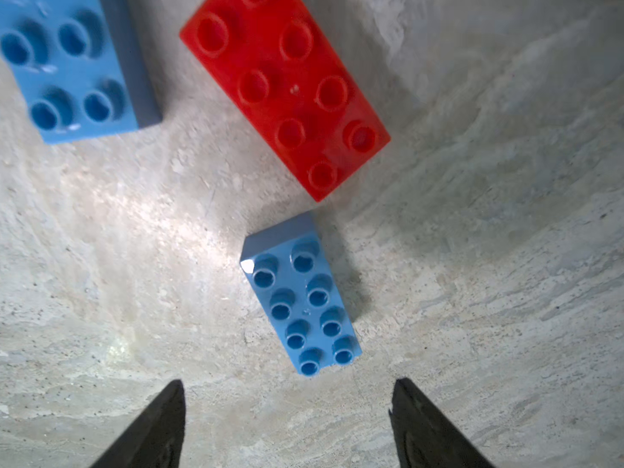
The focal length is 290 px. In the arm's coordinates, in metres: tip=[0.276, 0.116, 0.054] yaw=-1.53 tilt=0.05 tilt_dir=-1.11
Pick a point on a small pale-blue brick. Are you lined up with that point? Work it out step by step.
Small pale-blue brick: at (304, 306)
Spot straight below the gripper: (283, 334)
Error right in the picture ≈ 0.008 m
Error up in the picture ≈ 0.011 m
Picture right, in the arm's axes = (cos(yaw), sin(yaw)) = (cos(-1.53), sin(-1.53)) = (0.041, -0.999)
Picture up, in the arm's axes = (-sin(yaw), cos(yaw)) = (0.999, 0.041)
Move = error right × picture right + error up × picture up = 0.008 × (0.041, -0.999) + 0.011 × (0.999, 0.041) = (0.011, -0.008) m
New position = tip + move = (0.276, 0.116) + (0.011, -0.008) = (0.287, 0.108) m
Length of the move = √(0.011² + (-0.008)²) = 0.014 m
Lined up (within 0.02 m)? 0.014 < 0.02, so yes
